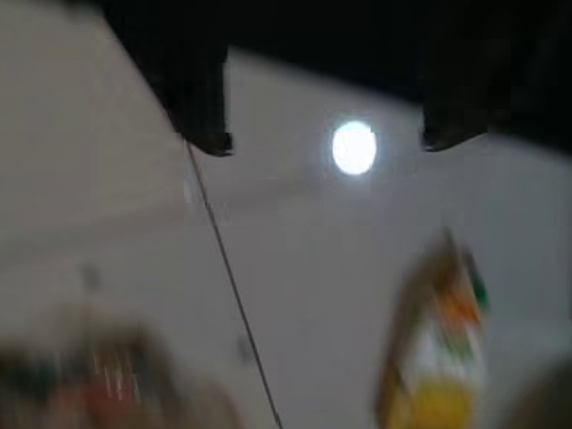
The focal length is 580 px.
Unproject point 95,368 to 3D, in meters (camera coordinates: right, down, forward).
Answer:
(-0.196, 0.159, 0.591)

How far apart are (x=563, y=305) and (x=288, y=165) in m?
0.32

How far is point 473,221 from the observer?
1.856ft

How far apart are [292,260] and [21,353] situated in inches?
12.25

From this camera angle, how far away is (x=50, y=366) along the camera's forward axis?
0.59 meters

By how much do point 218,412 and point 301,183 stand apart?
10.96 inches

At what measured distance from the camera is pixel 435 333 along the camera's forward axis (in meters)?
0.53

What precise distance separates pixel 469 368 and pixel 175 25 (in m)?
0.53

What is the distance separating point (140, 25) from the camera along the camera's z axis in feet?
0.24

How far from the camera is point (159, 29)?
0.07m

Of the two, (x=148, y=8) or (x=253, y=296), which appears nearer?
(x=148, y=8)

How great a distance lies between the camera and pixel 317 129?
540mm

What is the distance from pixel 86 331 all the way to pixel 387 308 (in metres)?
0.32

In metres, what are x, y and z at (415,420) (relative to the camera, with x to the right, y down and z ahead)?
(0.124, 0.201, 0.562)

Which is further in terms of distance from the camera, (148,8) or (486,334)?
(486,334)

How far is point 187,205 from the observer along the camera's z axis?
1.863ft

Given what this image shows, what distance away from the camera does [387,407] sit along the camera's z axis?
59.9 cm

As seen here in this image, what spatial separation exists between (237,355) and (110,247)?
0.582ft

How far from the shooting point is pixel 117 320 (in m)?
0.61

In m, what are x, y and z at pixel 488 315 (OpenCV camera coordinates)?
(0.208, 0.105, 0.600)

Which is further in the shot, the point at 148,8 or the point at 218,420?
the point at 218,420
